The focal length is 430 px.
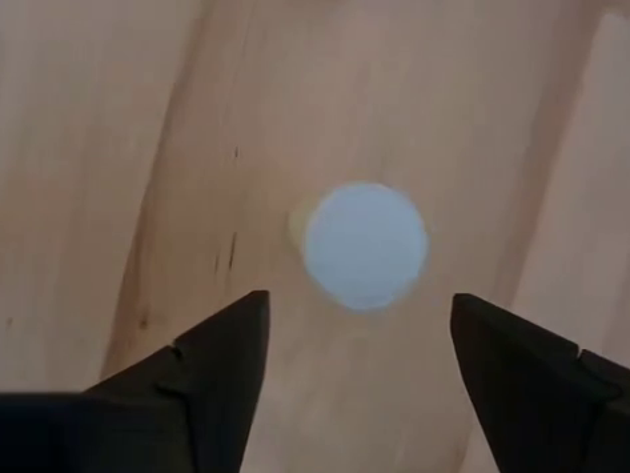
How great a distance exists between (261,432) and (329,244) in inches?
4.23

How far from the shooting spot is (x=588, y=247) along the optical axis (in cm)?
18.2

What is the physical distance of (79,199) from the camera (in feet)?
0.470

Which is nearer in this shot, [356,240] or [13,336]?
[356,240]

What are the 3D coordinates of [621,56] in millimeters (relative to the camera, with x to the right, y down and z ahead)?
(126, -74, 172)

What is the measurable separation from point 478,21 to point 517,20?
0.054 feet

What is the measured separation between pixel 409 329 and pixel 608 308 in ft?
0.311

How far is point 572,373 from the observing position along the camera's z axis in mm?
64

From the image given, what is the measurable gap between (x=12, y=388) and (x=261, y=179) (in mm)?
108

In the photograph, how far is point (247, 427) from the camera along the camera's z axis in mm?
90

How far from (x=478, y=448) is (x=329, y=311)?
0.301 ft

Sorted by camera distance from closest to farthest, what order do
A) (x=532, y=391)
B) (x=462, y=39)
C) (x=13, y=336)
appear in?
(x=532, y=391)
(x=13, y=336)
(x=462, y=39)

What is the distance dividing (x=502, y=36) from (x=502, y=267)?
0.299 ft

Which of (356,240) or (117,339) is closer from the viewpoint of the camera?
(356,240)

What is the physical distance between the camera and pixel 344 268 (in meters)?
0.086

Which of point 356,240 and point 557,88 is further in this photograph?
point 557,88

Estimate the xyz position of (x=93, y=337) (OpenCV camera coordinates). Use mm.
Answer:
(-75, 34, 147)

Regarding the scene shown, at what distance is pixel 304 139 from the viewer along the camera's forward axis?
156mm

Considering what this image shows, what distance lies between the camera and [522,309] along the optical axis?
0.587ft

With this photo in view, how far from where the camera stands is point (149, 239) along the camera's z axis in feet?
0.484

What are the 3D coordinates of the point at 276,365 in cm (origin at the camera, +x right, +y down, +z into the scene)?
(-1.4, 4.8, 16.1)

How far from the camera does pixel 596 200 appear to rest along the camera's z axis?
0.591 ft

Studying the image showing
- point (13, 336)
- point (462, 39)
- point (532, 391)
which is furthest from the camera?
point (462, 39)
